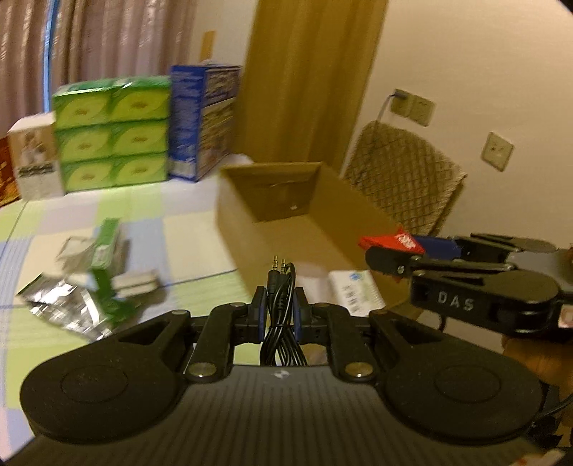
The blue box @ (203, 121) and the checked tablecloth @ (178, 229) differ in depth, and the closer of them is the checked tablecloth.
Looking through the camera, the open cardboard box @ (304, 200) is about 56.1 centimeters away.
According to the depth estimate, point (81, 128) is 40.9 centimeters from the camera.
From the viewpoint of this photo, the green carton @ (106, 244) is 32.8 centimeters away.
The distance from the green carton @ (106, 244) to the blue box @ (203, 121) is 34.9 centimeters.
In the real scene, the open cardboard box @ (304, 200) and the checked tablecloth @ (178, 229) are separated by 26.3 centimeters, point to point.
